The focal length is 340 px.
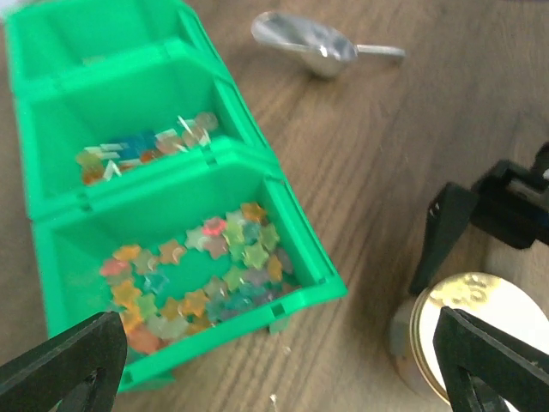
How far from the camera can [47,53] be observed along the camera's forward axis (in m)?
0.347

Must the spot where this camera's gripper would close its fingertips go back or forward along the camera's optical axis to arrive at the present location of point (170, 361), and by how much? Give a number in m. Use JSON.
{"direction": "forward", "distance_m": 0.088}

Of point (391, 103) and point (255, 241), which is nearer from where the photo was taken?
point (255, 241)

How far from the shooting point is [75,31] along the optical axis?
34.9 centimetres

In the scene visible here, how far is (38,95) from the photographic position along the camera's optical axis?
26.8 centimetres

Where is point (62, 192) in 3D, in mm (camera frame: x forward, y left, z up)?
(258, 167, 13)

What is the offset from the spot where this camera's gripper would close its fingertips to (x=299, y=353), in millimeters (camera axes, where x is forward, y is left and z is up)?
(161, -16, -76)

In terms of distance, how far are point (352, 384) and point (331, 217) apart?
137mm

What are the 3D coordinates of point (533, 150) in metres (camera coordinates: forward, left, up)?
(0.342, -0.263, 0.060)

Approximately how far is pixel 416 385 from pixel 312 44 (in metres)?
0.334

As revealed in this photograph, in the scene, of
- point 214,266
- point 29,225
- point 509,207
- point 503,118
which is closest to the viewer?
point 509,207

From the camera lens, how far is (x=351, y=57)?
36.0 cm

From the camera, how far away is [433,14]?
0.439m

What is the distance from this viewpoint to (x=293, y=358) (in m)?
0.255

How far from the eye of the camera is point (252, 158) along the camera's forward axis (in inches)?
10.31

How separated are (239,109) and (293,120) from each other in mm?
69

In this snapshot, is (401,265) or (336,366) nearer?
(336,366)

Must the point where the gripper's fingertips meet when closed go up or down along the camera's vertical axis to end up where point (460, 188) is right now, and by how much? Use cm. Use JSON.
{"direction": "up", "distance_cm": 4.7}

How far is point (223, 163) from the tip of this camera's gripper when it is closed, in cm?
16.5

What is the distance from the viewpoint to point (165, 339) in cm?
24.2

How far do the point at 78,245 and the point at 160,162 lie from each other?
8.7cm

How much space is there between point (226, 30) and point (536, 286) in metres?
0.430

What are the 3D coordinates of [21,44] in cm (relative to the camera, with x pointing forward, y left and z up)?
(30.6, 23.6, 15.2)

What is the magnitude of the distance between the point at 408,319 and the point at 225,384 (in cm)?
14.0

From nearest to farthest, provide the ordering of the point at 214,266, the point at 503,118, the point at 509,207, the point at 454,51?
1. the point at 509,207
2. the point at 214,266
3. the point at 503,118
4. the point at 454,51

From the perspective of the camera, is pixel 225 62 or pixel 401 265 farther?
pixel 225 62

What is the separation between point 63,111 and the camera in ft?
0.930
